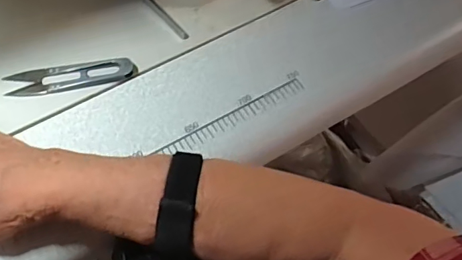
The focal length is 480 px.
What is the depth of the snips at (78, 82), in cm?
38.3
